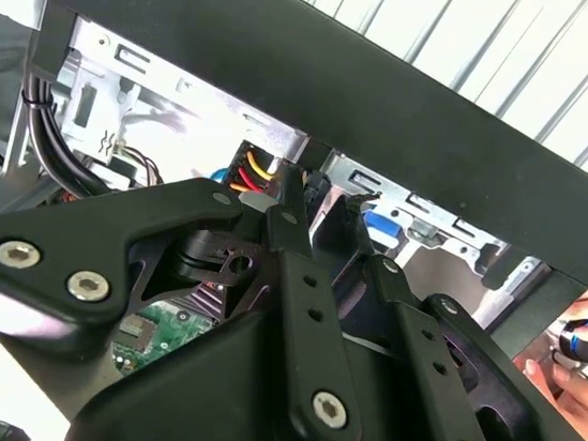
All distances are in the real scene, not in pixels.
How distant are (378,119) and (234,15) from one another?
0.187 ft

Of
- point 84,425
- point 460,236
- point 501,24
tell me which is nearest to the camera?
point 84,425

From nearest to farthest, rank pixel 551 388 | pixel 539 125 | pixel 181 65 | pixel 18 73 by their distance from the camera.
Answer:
1. pixel 181 65
2. pixel 18 73
3. pixel 539 125
4. pixel 551 388

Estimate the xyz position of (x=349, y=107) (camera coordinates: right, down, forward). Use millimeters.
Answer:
(19, -38, 143)

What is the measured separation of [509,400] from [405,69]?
10.0 centimetres

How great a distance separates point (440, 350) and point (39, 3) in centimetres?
15.5

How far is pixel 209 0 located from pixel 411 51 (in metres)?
0.211

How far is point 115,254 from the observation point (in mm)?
75

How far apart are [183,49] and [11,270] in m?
0.097

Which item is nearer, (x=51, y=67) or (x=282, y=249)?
(x=282, y=249)

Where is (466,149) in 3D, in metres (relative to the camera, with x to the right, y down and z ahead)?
(0.060, -0.025, 0.148)

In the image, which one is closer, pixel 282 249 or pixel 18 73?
pixel 282 249

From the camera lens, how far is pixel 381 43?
0.986 ft

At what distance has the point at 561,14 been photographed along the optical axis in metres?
0.294

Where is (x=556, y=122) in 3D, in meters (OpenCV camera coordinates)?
(0.198, -0.074, 0.325)

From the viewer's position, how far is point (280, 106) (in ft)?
0.468

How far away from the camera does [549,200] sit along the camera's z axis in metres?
0.157

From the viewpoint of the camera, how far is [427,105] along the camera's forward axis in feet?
0.467

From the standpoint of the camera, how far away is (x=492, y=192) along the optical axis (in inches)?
6.11

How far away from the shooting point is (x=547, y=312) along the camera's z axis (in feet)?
0.587

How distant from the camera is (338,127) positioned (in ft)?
0.478

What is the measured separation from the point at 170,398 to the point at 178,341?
1.166 ft

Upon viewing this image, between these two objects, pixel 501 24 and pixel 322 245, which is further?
pixel 501 24
